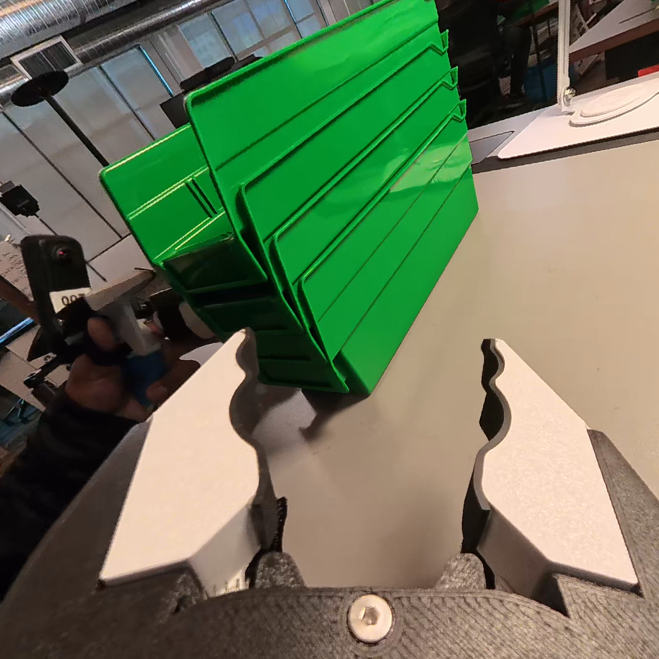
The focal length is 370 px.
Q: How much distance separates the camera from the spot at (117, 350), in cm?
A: Somewhere near 35 cm.
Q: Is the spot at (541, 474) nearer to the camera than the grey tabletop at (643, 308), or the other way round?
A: That's the spot at (541, 474).
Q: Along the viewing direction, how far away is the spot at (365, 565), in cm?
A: Around 16 cm.
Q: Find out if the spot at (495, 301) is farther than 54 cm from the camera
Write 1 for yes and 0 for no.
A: 0
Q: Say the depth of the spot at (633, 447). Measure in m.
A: Somewhere near 0.14 m.
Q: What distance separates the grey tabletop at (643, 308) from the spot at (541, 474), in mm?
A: The distance is about 187 mm.
